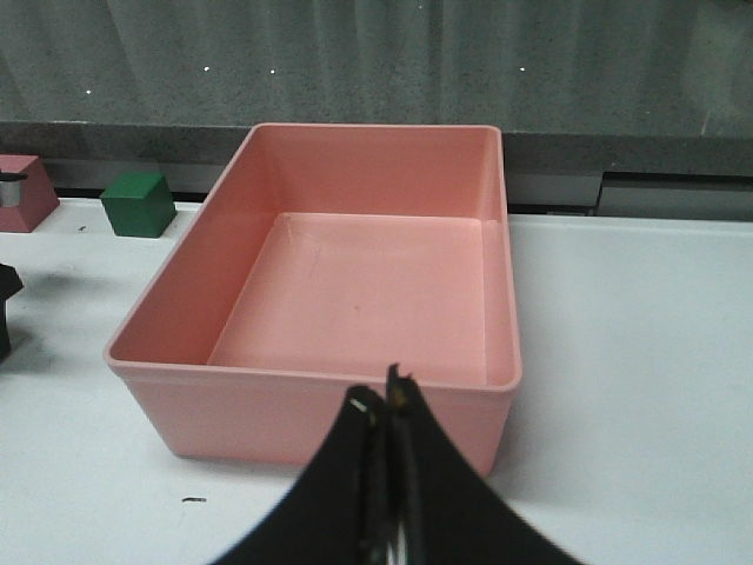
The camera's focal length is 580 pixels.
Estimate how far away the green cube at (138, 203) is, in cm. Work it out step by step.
True size ~ 7.2 cm
Opposite edges: (127, 173), (151, 237)
Apparent size = sqrt((151 - 127)**2 + (237 - 173)**2) = 68 px
Depth = focal length * true size / apparent size = 580 * 7.2 / 68 = 61.4 cm
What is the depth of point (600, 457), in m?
0.387
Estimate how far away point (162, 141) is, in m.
0.614
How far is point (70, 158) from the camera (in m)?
0.647
